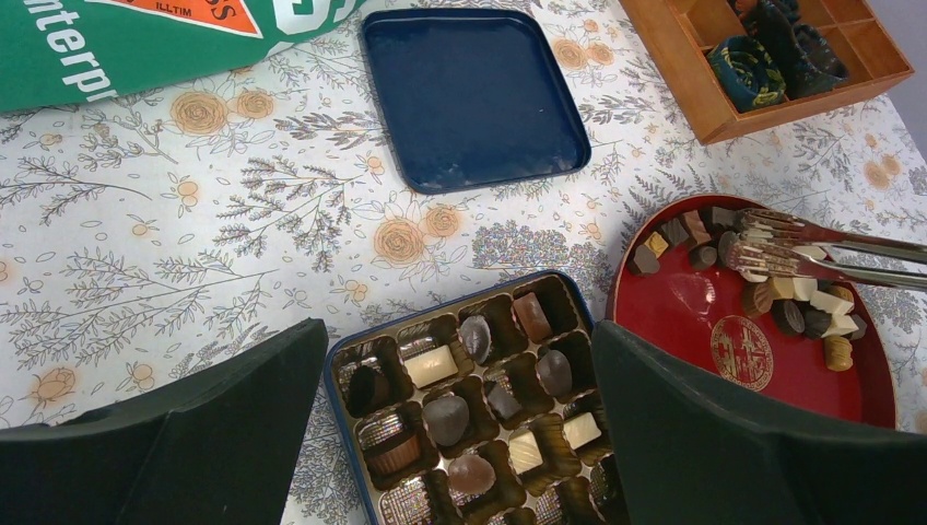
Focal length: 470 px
The real-world width of the chocolate seen at [445, 412] is close to 3.0cm.
The distance from the camera to the wooden divided tray seen at [683, 26] comes out to 48.6cm.
